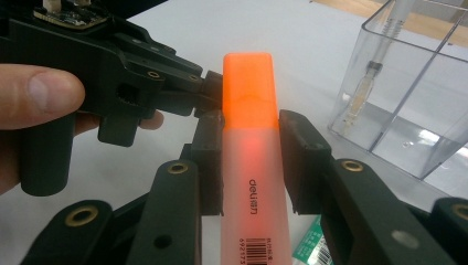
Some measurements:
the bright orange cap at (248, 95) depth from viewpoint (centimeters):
10.2
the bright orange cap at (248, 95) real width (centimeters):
2.2
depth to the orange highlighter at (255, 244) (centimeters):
8.2
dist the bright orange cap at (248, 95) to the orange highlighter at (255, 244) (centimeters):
5.8
